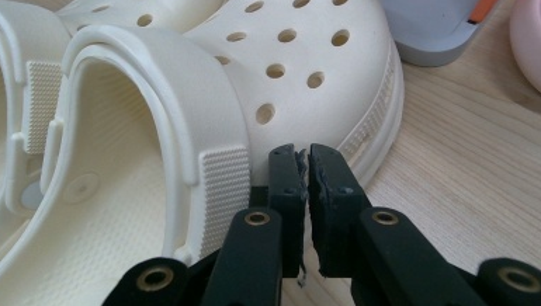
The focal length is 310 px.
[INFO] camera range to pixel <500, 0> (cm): 18.7
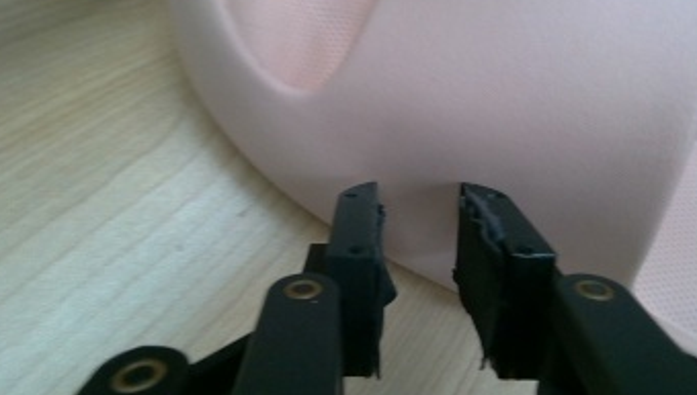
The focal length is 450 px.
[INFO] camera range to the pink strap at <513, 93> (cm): 8.6
